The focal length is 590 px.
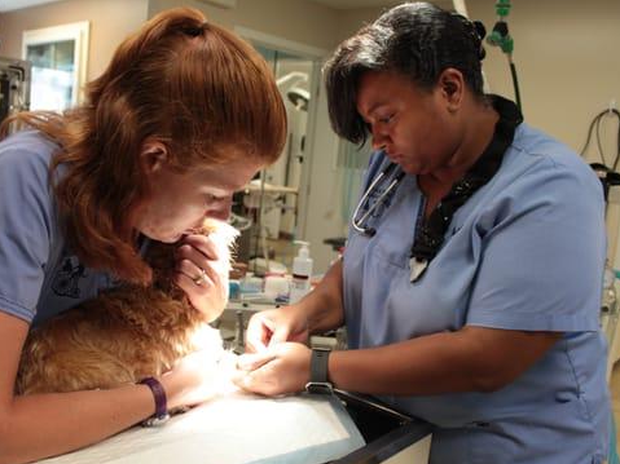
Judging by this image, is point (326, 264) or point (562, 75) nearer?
point (562, 75)

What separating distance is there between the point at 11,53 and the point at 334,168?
4.56 metres

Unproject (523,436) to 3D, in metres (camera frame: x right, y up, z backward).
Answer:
(0.37, -0.36, -1.04)

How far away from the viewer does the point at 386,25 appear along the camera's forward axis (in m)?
1.09

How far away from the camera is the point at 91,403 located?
2.65 feet

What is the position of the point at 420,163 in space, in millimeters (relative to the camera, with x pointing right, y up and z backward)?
(216, 135, -1172)

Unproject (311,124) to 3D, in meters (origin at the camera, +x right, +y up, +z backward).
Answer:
(0.01, 0.93, -5.10)

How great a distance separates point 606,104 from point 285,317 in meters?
3.28

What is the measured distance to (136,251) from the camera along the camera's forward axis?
37.6 inches

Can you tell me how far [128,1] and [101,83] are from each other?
494cm

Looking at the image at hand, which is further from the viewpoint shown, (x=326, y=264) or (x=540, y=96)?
(x=326, y=264)

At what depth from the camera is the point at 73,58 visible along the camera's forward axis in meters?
5.82

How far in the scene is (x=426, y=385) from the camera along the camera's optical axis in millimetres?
987

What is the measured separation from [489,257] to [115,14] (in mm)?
5250

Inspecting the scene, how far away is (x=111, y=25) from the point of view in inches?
212

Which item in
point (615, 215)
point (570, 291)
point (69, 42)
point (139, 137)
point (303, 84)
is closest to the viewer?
point (139, 137)

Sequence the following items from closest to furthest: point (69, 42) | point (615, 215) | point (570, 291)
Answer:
point (570, 291), point (615, 215), point (69, 42)

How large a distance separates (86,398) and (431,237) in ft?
2.13

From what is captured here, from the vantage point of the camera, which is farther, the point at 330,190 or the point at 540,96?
the point at 330,190

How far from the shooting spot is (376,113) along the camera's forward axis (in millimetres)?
1142

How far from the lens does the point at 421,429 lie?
106 cm

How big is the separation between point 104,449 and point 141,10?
4932 mm

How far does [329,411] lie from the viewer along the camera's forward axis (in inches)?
40.9
